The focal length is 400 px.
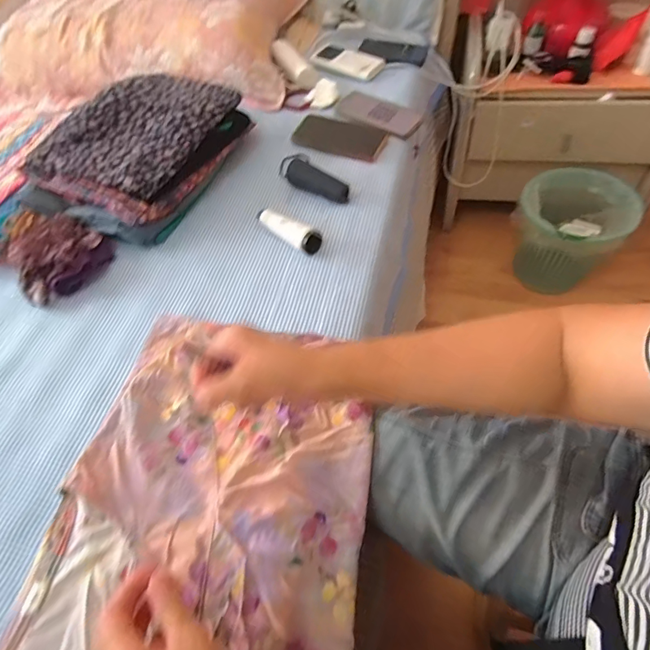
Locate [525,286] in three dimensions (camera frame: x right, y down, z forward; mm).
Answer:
(547, -104, 1105)

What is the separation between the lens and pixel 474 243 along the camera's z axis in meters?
1.187

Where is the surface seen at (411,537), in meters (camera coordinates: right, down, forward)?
(0.093, 0.227, 0.432)

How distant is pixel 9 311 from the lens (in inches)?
21.61

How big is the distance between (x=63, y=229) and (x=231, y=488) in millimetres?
480

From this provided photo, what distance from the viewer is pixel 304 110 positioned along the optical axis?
77.1 centimetres

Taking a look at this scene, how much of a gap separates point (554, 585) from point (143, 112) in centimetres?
81.6

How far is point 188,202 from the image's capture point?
638 millimetres

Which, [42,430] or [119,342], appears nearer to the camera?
[42,430]

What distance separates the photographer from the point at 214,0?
80.2 cm

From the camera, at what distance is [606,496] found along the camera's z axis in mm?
374

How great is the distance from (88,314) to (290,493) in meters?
0.379

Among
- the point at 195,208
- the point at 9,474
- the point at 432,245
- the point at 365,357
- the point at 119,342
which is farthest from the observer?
the point at 432,245

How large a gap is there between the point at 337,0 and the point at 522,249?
749mm

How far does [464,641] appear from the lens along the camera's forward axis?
2.452 feet

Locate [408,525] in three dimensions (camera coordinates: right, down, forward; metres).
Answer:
(0.087, 0.209, 0.422)

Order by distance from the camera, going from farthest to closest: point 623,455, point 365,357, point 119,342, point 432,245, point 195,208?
point 432,245, point 195,208, point 119,342, point 623,455, point 365,357

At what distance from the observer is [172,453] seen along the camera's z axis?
431 millimetres

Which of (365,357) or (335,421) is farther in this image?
(335,421)

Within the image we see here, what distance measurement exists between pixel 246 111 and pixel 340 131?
17.8cm

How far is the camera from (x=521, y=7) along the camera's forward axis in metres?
1.097

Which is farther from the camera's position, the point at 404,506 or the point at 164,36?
the point at 164,36

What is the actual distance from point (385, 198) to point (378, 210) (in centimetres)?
3.4
